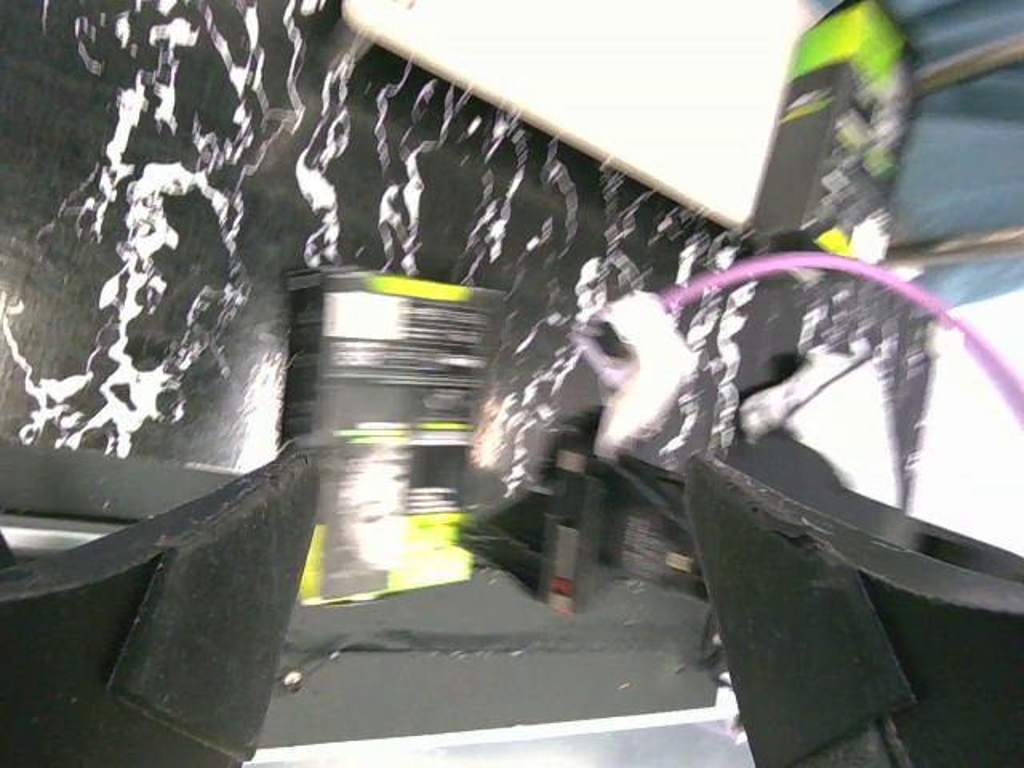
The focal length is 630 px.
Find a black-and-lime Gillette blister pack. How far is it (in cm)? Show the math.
Position in the image: (392, 352)
Endpoints: (380, 592), (395, 276)
Size in pixels = sqrt((395 - 380)**2 + (592 - 276)**2) = 316 px
Actual size ~ 18.1 cm
Distance from the camera = focal length * actual size / size in pixels = 630 * 18.1 / 316 = 36.1 cm
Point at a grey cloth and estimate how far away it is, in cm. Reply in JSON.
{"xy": [962, 176], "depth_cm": 51.1}
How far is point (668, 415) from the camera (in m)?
0.542
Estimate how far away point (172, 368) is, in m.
0.340
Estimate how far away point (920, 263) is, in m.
0.518
